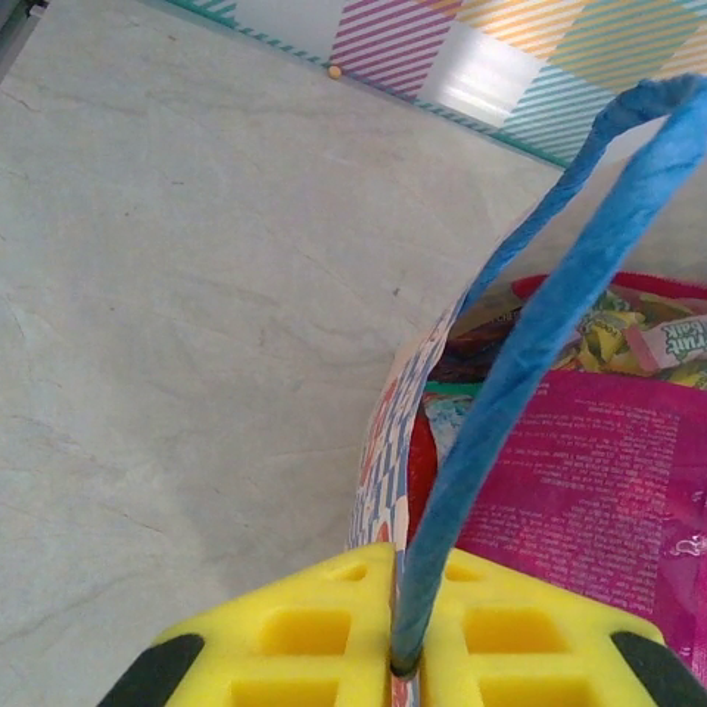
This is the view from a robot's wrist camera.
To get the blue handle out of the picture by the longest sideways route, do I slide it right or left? Left.
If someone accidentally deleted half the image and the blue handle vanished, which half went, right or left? Right.
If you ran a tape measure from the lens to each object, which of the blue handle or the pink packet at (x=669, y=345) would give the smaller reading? The blue handle.
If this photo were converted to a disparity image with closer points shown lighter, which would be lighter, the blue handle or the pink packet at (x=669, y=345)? The blue handle.
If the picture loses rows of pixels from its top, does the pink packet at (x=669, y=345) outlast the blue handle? Yes.
